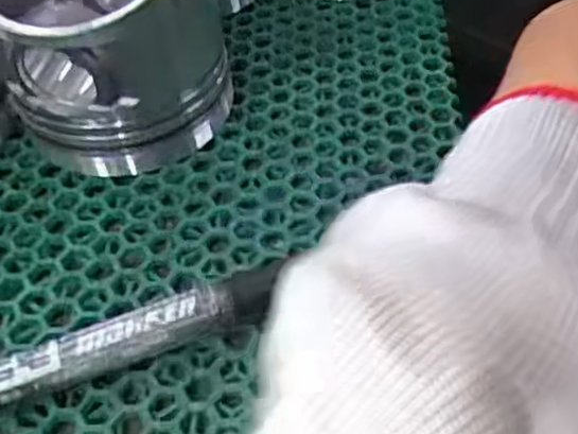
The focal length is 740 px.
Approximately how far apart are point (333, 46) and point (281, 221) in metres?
0.112

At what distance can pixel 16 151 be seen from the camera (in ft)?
1.083

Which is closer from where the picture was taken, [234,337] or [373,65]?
[234,337]

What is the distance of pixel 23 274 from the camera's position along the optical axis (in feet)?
0.946

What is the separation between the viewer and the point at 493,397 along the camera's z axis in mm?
131

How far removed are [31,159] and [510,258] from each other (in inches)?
9.26

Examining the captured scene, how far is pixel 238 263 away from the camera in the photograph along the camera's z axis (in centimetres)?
28.4

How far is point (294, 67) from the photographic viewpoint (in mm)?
353

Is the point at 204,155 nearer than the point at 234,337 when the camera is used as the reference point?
No

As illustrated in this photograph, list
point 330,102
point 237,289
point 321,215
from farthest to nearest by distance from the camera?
point 330,102 > point 321,215 > point 237,289

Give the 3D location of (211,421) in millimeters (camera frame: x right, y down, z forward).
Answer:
(-24, 65, 247)

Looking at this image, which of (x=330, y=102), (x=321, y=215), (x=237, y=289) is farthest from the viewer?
(x=330, y=102)

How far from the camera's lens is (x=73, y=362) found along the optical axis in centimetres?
24.7

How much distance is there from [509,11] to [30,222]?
3.391 feet

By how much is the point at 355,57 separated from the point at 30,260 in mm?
171

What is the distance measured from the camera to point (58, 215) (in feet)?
1.003

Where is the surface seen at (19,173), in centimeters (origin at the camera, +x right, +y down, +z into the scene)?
(-11.0, -1.9, 32.1)

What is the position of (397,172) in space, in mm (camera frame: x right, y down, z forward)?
(45, -19, 306)

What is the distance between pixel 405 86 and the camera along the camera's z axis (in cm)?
33.8

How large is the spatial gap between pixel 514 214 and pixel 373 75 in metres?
0.196

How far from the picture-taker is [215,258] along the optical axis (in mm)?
286

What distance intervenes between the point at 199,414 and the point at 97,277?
71 millimetres

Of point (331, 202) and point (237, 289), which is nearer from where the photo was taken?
point (237, 289)
